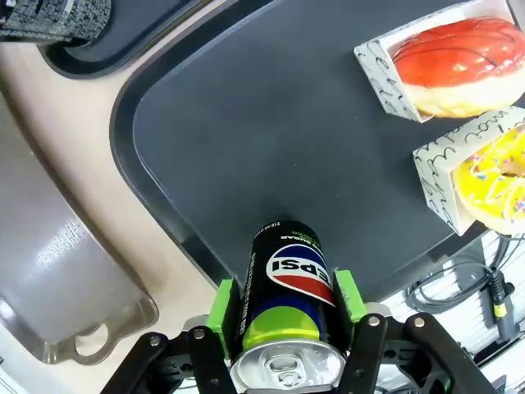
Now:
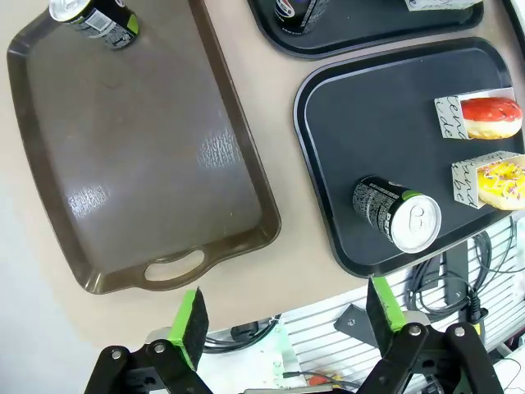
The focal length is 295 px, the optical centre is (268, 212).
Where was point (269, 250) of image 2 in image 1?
[172, 317]
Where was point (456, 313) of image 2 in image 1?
[475, 295]
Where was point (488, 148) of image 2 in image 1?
hidden
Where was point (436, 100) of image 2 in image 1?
[356, 50]
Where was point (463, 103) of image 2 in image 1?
[396, 50]
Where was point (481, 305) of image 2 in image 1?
[506, 280]
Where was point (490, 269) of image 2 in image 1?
[513, 238]
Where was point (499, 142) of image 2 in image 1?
hidden
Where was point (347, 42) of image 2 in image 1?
[166, 14]
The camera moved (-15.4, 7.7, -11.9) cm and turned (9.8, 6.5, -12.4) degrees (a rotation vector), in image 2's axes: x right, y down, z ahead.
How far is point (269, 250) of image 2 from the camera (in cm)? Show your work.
Same point in image 1: (172, 317)
Lens distortion: too large to triangulate
Depth by eye ≈ 36.3 cm
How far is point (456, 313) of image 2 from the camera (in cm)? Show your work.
Same point in image 1: (475, 295)
Lens distortion: too large to triangulate
Depth by eye ≈ 59.3 cm
